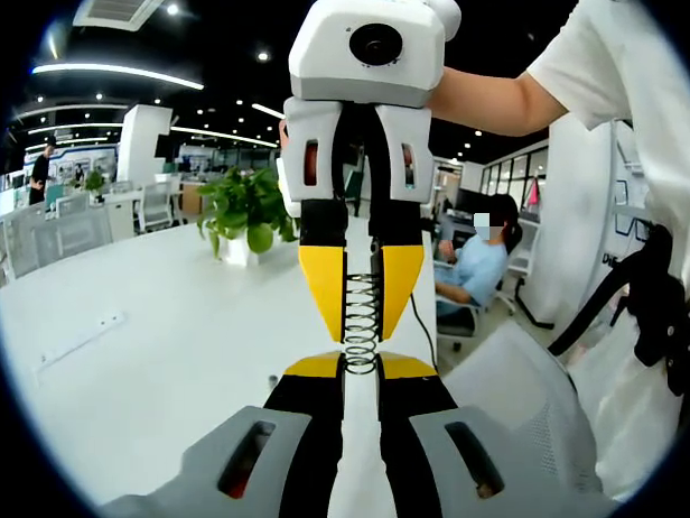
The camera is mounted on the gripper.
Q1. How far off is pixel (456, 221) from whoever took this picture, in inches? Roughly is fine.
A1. 109 inches.

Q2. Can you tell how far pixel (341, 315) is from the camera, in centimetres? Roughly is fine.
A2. Around 11 centimetres.

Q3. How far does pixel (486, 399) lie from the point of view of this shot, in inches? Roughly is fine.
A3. Estimated at 9 inches.

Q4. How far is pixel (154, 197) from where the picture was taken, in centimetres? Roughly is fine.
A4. 213 centimetres, roughly.

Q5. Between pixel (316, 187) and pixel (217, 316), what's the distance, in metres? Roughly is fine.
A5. It comes to 0.43 metres.

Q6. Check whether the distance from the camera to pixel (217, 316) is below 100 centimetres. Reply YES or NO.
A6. YES

